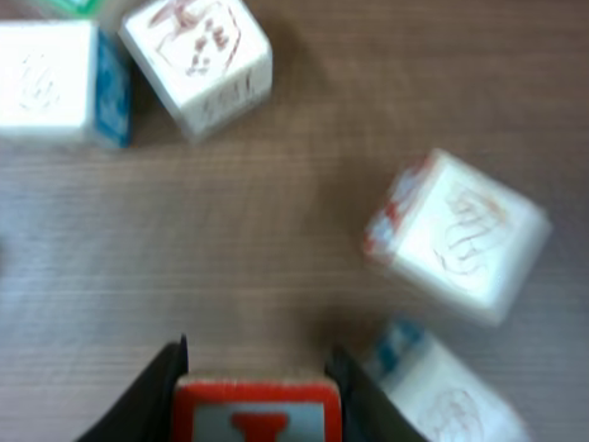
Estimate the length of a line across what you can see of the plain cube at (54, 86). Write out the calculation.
Actual span ≈ 3.3 cm
Opposite edges: (52, 141), (58, 22)
Span in the image = √((58 − 52)² + (141 − 22)²) = 119 px
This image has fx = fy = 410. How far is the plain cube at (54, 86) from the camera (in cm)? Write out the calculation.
Depth = focal length × actual span / span in the image = 410 × 3.3 / 119 = 11.4 cm
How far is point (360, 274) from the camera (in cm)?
13.5
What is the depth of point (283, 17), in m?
0.142
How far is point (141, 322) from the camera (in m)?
0.136
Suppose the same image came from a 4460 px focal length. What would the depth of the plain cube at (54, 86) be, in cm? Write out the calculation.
Depth = focal length × actual span / span in the image = 4460 × 3.3 / 119 = 123.7 cm
